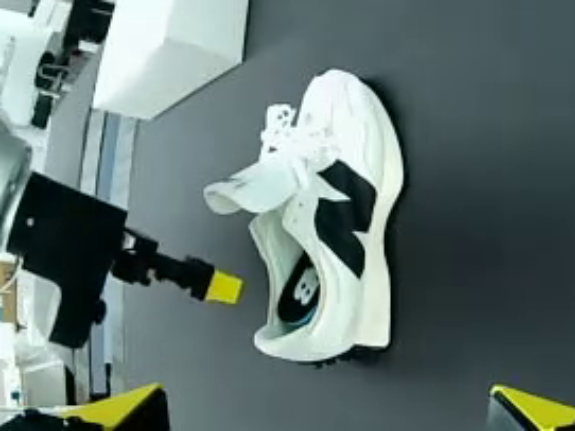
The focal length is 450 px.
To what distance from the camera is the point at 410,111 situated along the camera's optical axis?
41.9 centimetres

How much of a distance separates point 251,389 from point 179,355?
0.227m

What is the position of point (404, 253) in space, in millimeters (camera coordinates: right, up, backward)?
(109, -36, -408)

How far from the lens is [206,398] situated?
2.189ft

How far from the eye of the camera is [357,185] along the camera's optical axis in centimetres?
40.1

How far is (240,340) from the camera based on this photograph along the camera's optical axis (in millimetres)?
605

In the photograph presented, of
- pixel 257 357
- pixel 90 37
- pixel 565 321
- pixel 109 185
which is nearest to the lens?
pixel 565 321

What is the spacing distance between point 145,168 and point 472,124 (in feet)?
2.509

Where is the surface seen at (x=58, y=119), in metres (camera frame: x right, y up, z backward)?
(-1.274, 0.531, -2.198)

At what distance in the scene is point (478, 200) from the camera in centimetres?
35.3

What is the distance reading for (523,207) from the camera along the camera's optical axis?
1.052 feet

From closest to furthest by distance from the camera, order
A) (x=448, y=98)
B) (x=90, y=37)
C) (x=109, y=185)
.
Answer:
(x=448, y=98), (x=109, y=185), (x=90, y=37)

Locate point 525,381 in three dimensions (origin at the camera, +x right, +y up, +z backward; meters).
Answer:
(0.186, -0.131, -0.299)

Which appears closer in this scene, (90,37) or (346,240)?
(346,240)

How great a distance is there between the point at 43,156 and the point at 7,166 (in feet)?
13.146

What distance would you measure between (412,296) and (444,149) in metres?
0.138

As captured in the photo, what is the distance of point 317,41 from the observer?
1.781ft

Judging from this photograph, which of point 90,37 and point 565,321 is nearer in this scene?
point 565,321

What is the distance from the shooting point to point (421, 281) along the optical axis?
0.390m

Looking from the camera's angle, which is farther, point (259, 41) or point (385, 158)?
point (259, 41)

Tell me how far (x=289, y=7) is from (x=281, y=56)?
0.080 m

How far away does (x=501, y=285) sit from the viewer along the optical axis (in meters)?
0.328

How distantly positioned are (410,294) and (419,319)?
0.025 meters
